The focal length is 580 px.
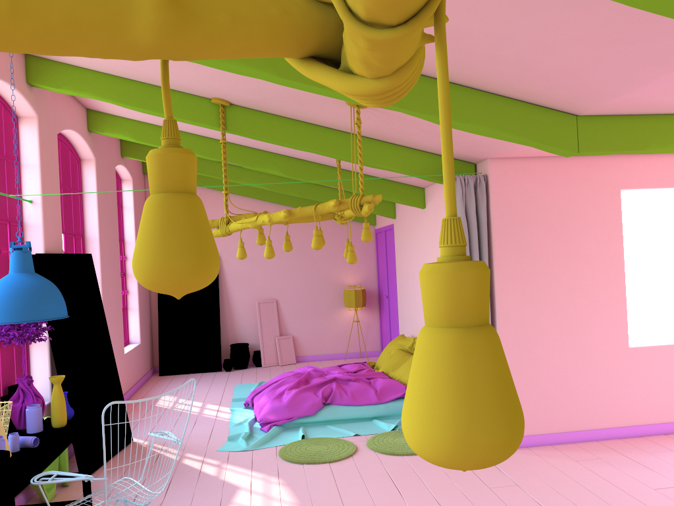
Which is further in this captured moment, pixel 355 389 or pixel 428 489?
pixel 355 389

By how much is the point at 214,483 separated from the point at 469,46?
425cm

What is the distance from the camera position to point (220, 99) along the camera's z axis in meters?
5.77

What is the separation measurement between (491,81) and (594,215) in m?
2.75

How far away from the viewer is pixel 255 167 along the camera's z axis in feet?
25.9

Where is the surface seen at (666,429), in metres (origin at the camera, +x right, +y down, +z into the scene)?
(3.44, 1.77, 6.09)

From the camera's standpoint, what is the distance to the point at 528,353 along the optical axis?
233 inches

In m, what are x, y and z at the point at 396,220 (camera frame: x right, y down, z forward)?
(1.02, -0.67, 9.98)

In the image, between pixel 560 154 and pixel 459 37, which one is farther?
pixel 560 154

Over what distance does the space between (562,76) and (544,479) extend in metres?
3.37

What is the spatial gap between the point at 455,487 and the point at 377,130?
11.0 feet

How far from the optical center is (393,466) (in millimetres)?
5536

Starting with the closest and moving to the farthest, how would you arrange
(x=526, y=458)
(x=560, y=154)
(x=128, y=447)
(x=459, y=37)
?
(x=459, y=37) → (x=560, y=154) → (x=526, y=458) → (x=128, y=447)

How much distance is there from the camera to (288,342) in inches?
453

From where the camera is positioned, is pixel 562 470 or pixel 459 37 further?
pixel 562 470

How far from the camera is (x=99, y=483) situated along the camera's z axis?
215 inches

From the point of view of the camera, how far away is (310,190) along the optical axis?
9820 mm

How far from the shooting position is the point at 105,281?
26.7ft

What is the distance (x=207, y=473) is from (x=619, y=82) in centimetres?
478

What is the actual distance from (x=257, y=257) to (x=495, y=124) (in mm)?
7956

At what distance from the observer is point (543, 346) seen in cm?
594

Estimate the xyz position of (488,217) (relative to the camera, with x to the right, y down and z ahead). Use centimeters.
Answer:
(155, -44, 598)

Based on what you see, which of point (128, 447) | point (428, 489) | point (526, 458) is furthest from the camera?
point (128, 447)
